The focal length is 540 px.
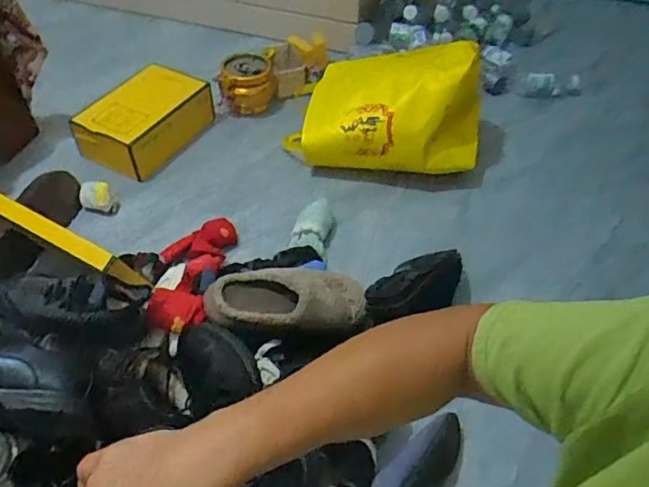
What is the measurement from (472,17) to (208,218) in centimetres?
104.1

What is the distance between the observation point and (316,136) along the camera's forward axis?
1.197 meters

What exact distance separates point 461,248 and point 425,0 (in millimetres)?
918

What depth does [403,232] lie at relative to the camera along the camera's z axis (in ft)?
3.672

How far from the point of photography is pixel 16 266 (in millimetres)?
1001

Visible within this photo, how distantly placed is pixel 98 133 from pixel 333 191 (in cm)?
52.7

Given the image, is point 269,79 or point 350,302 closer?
point 350,302

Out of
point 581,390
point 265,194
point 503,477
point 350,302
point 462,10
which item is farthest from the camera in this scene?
point 462,10

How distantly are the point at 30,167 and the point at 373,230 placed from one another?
0.799 m

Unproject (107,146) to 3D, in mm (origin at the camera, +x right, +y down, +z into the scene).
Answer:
(-476, -214, 1193)

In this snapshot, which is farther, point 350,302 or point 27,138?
point 27,138

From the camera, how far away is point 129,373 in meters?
0.759

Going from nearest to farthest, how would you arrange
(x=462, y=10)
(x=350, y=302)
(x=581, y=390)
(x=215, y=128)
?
(x=581, y=390)
(x=350, y=302)
(x=215, y=128)
(x=462, y=10)

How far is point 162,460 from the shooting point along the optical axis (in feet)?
1.037

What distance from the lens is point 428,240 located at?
112.3 cm

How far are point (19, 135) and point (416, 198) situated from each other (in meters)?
0.896

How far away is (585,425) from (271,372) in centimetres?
58.2

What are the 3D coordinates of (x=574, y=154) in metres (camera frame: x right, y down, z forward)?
(0.609, -0.216, 1.322)

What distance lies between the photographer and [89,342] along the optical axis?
80.4 centimetres

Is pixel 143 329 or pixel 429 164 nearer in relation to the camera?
pixel 143 329

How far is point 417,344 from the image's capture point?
38.6cm

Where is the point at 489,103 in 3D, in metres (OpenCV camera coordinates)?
(0.427, -0.361, 1.407)

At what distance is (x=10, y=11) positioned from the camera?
1.080 metres
